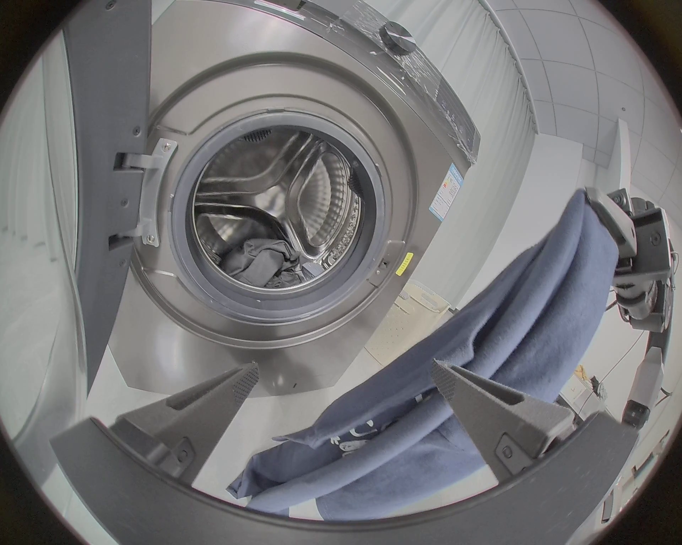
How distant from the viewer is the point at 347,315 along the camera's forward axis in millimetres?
392

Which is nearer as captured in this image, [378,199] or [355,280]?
[378,199]

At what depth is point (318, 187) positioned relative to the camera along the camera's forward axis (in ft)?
1.762

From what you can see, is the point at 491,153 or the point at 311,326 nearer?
the point at 311,326

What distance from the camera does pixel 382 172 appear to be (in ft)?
0.869

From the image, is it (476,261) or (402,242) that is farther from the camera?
(476,261)

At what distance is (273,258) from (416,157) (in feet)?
1.197

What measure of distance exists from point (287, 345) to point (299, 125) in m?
0.374

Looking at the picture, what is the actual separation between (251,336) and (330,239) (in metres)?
0.426

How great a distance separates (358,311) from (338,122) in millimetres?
345

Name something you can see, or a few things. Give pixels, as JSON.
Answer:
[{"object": "garment", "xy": [512, 334]}]

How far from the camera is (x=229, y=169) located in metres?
0.394

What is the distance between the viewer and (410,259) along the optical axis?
380mm

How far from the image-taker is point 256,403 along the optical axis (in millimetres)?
407

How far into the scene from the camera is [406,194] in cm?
30.2

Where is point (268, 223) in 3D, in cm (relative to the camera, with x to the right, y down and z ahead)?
(-20.6, -13.9, 50.1)

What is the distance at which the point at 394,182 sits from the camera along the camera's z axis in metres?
0.283

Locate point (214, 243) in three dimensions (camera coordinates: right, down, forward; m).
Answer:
(-0.356, -0.080, 0.458)
